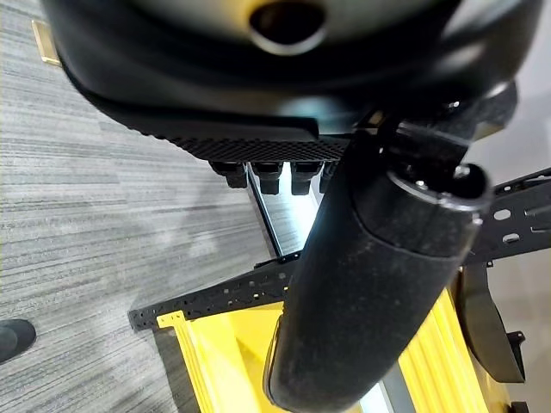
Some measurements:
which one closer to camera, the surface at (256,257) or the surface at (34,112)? The surface at (34,112)
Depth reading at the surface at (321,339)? 6.9 cm
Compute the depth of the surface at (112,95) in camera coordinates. 5.1 cm
